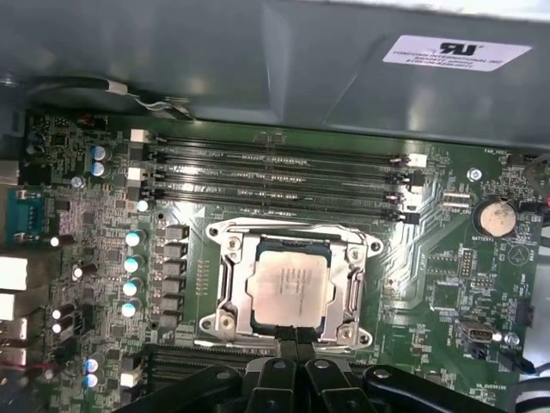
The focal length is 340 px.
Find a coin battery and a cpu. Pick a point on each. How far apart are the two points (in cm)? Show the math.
Coin battery: at (493, 218), depth ≈ 19.3 cm
Cpu: at (288, 283), depth ≈ 19.5 cm
Difference in the image plane ≈ 12.4 cm
Depth difference = 19.5 − 19.3 = 0.2 cm
Distance = √(difference in the image plane² + depth difference²) = √(12.4² + 0.2²) = 12.4 cm
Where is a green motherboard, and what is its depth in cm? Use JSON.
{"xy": [447, 274], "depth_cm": 20.2}
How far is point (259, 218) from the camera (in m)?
0.200
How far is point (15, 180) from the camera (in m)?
0.176
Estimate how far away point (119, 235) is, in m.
0.203
